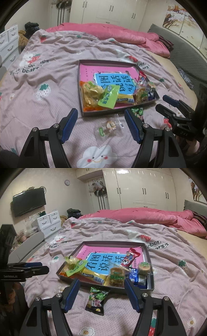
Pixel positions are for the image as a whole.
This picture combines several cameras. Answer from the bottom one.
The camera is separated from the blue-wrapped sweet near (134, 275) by 199 millimetres.
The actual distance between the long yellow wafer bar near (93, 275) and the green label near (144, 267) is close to 140 millimetres.
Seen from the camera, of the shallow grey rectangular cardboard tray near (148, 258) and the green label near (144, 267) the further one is the shallow grey rectangular cardboard tray.
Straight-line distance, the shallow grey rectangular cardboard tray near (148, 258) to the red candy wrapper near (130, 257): 85 millimetres.
